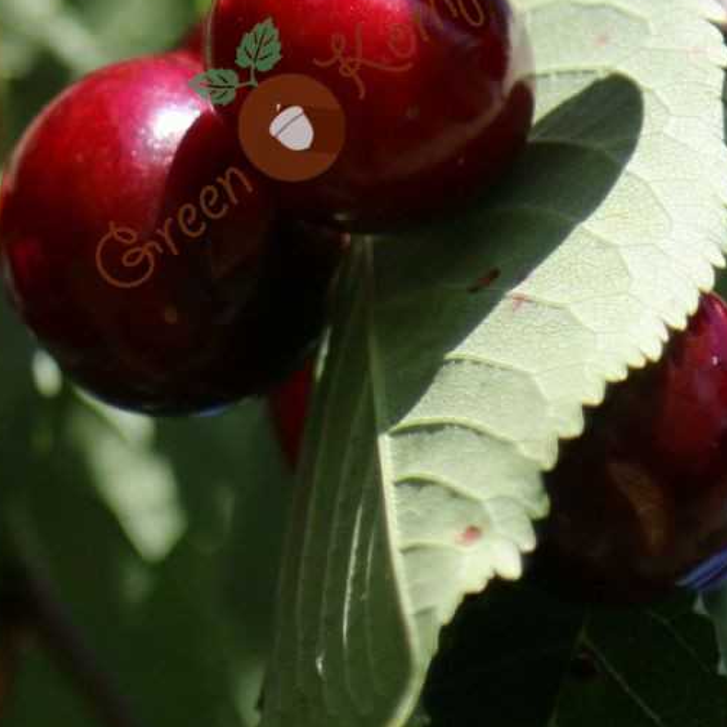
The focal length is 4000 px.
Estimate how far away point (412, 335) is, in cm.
23.9
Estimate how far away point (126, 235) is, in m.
0.245
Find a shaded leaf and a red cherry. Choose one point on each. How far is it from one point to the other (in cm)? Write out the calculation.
Shaded leaf: pixel (500, 345), depth ≈ 23.3 cm
Red cherry: pixel (157, 245), depth ≈ 24.4 cm
Difference in the image plane ≈ 2.1 cm
Depth difference = 24.4 - 23.3 = 1.1 cm
Total distance = sqrt(difference in the image plane^2 + depth difference^2) = sqrt(2.1^2 + 1.1^2) = 2.4 cm
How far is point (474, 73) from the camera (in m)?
0.236
